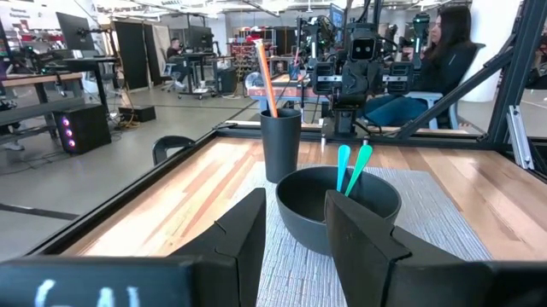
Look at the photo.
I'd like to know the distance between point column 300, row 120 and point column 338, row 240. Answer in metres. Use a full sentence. The distance separating point column 300, row 120 and point column 338, row 240 is roughly 0.420 metres.
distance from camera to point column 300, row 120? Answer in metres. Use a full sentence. The camera depth at point column 300, row 120 is 0.500 metres.
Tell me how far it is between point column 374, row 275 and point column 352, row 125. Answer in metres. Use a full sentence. The estimated distance from point column 352, row 125 to point column 374, row 275 is 0.702 metres.
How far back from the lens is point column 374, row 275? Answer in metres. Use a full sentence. From the viewpoint of this photo, point column 374, row 275 is 0.066 metres away.
